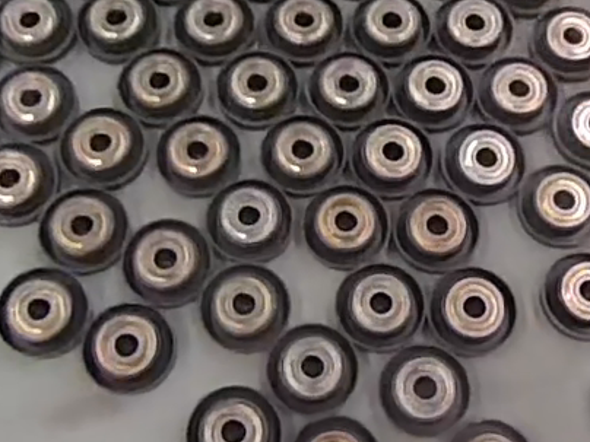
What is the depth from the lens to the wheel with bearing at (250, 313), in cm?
30.6
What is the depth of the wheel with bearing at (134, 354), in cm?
30.1
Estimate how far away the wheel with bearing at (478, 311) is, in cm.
30.9
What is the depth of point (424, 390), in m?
0.295
